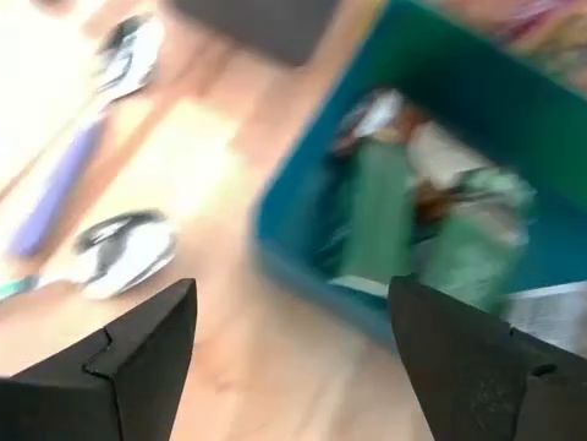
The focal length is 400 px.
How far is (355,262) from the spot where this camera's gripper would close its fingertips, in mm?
81

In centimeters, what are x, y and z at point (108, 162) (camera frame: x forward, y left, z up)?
(23.3, 11.3, 3.6)

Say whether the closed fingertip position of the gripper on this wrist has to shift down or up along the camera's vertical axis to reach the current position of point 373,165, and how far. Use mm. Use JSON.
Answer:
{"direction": "up", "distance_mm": 48}

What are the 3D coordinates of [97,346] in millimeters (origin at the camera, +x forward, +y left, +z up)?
(64, 34, -21)

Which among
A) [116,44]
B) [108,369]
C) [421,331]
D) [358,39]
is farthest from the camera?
[358,39]

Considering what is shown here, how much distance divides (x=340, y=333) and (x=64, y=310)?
0.507ft

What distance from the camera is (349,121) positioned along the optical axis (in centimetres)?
25.9

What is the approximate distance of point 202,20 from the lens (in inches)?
10.80

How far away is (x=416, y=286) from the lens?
101 millimetres

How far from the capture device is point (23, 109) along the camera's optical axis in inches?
9.07

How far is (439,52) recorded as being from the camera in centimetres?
26.1

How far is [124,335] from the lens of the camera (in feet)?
0.226

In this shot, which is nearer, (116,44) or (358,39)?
(116,44)

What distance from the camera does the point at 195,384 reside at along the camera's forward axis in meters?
0.205

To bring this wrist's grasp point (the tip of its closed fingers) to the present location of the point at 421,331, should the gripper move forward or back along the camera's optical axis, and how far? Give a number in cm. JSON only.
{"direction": "back", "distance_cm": 1.8}

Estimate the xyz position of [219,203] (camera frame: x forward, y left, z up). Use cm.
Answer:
(24.2, 4.6, 1.0)

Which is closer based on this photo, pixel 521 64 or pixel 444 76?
pixel 521 64

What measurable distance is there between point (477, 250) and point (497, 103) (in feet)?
0.372

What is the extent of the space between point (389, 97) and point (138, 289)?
195 millimetres

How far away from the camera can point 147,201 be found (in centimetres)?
23.1

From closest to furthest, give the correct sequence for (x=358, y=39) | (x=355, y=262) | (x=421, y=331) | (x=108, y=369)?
(x=108, y=369)
(x=421, y=331)
(x=355, y=262)
(x=358, y=39)

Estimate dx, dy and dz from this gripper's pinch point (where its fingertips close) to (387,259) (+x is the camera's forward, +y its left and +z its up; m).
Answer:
(0.081, -0.043, 0.002)

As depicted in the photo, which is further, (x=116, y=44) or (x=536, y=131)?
(x=536, y=131)

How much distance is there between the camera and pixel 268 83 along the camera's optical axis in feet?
0.918

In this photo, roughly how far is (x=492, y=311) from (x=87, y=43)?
296mm

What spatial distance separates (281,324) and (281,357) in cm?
1.8

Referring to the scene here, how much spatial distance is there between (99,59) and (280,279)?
7.46 inches
